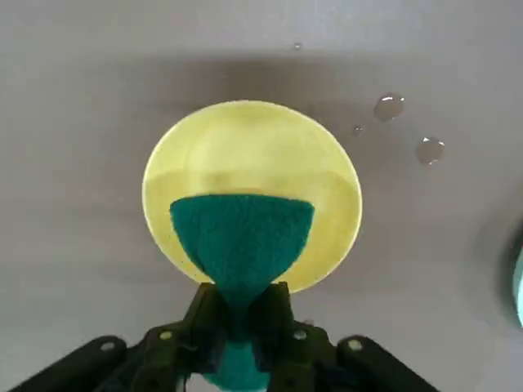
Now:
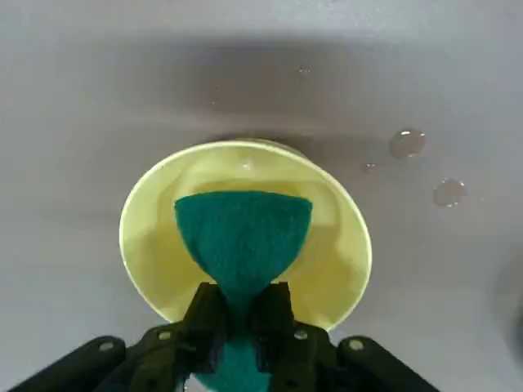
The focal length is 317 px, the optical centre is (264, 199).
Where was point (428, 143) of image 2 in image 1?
[407, 107]
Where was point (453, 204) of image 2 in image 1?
[433, 161]
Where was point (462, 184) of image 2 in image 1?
[441, 143]
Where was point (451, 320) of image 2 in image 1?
[439, 273]
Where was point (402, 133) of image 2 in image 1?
[384, 99]
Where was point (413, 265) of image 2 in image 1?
[402, 221]
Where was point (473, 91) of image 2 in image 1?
[443, 58]
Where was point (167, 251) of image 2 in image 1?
hidden
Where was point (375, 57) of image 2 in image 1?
[358, 31]
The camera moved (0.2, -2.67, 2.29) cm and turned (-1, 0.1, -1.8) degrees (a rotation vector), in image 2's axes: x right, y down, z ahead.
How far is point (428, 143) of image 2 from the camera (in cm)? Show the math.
Same point in image 1: (407, 107)
Lens distortion: small
Without the rotation = (407, 107) rotated by (1, -0.1, 1.8) degrees = (410, 106)
Parallax in y = 106 - 143 = -37 px
Pixels from centre = 106 - 199 = -93 px
Depth = (focal length · move down - pixels from centre · move ahead) / parallax = (317 · (-2.67) - (-93) · 2.29) / (-37) = (-846.39 - (-212.97)) / (-37) = -633.42 / (-37) = 17.1 cm
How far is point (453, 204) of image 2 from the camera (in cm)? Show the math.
Same point in image 1: (433, 161)
Lens distortion: small
Without the rotation = (433, 161) rotated by (1, -0.1, 1.8) degrees = (434, 161)
Parallax in y = 161 - 204 = -43 px
Pixels from centre = 161 - 199 = -38 px
Depth = (focal length · move down - pixels from centre · move ahead) / parallax = (317 · (-2.67) - (-38) · 2.29) / (-43) = (-846.39 - (-87.02)) / (-43) = -759.37 / (-43) = 17.7 cm
